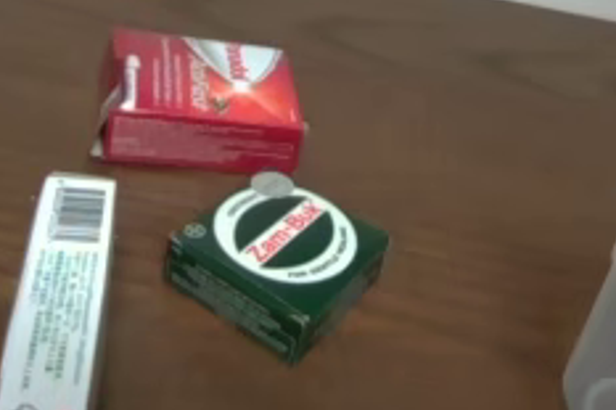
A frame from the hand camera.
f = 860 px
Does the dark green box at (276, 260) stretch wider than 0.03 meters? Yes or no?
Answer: Yes
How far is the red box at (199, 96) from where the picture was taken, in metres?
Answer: Around 0.385 meters
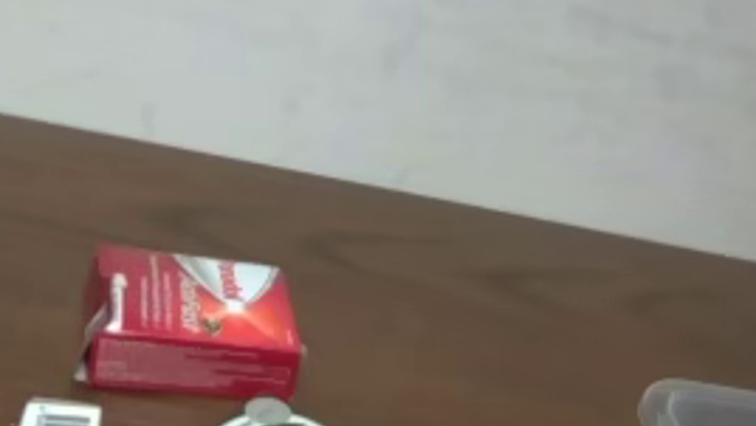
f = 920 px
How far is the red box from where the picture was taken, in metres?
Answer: Around 0.387 meters
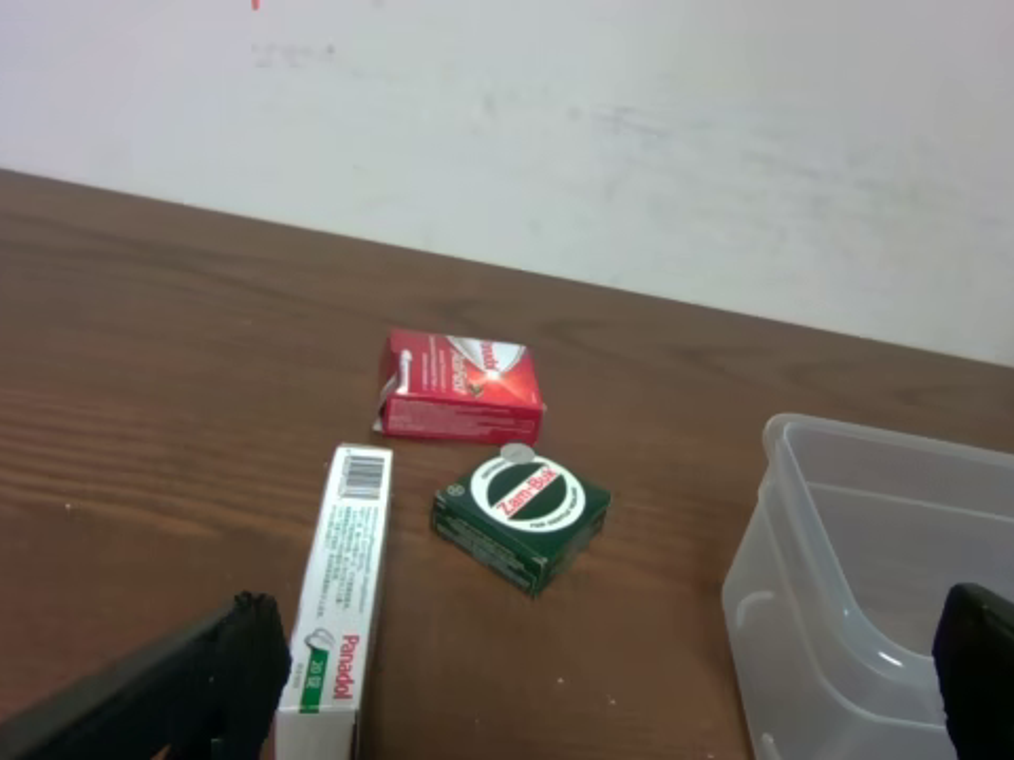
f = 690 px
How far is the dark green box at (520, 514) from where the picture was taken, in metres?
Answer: Around 0.319 meters
